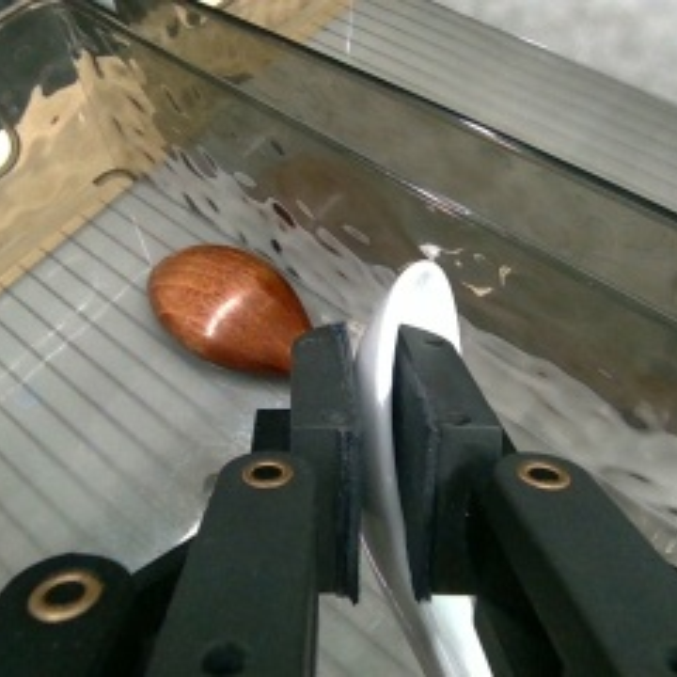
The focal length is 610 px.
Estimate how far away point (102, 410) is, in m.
0.200
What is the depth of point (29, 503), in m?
0.185
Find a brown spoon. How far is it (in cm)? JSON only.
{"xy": [227, 306], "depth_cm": 20.1}
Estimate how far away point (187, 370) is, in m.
0.206
